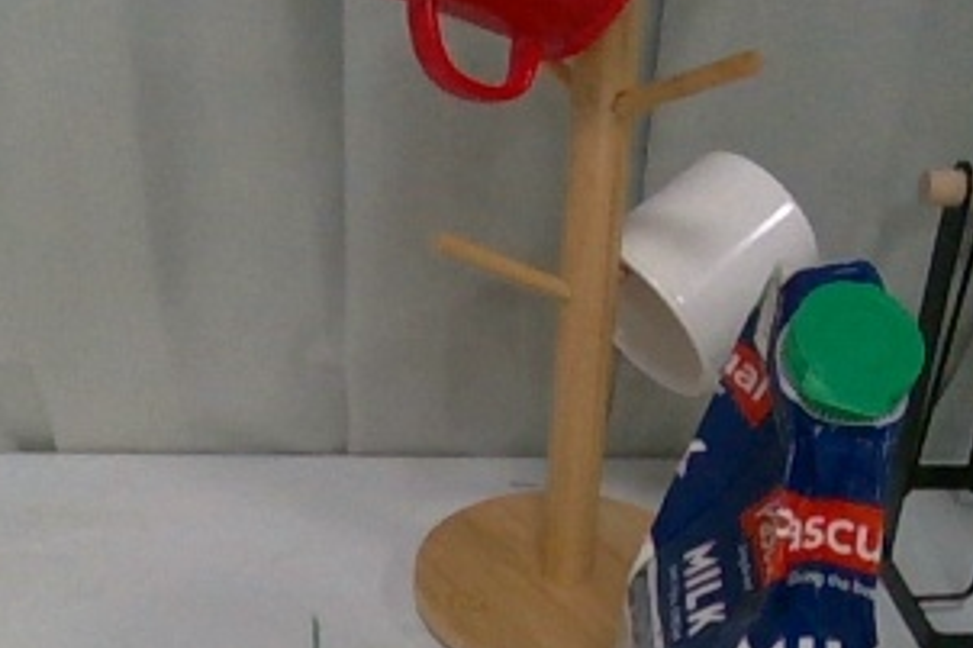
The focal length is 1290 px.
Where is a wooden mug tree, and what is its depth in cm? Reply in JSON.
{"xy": [520, 572], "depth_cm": 53.0}
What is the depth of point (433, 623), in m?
0.509
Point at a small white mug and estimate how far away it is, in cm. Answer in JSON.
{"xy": [707, 240], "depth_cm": 45.9}
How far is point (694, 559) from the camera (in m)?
0.350
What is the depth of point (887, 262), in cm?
56.6
